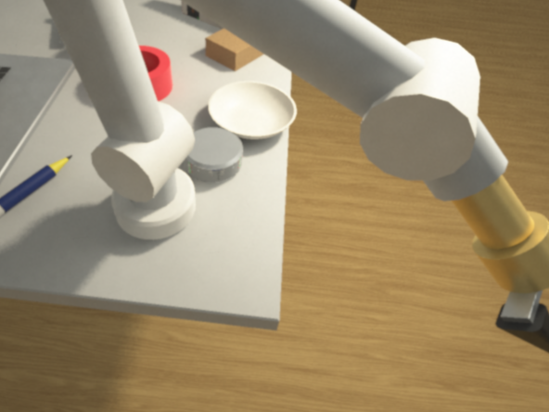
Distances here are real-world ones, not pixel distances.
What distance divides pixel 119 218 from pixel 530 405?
3.850 feet

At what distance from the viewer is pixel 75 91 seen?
0.632m

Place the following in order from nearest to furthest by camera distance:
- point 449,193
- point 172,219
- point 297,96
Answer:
point 449,193 → point 172,219 → point 297,96

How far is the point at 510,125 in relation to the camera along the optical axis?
1.858 metres

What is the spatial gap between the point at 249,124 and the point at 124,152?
0.939 feet

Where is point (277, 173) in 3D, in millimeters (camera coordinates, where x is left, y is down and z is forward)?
(-4, -48, 565)

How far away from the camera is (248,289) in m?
0.448

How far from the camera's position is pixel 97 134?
1.886 ft

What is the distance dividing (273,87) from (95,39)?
37.9 centimetres

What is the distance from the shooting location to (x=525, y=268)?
1.051 ft

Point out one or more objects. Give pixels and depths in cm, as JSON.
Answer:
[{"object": "bowl", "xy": [252, 109], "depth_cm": 64.4}, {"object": "marker", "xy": [25, 188], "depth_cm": 47.7}, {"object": "can", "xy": [214, 155], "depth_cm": 52.5}]

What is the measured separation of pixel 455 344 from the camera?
3.833 feet

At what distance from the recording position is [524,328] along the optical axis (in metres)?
0.317

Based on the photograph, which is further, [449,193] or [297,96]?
[297,96]

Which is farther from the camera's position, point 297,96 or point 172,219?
point 297,96

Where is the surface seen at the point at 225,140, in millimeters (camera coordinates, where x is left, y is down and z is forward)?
(70, -93, 545)

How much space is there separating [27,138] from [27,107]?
70 millimetres

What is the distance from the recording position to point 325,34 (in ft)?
0.845
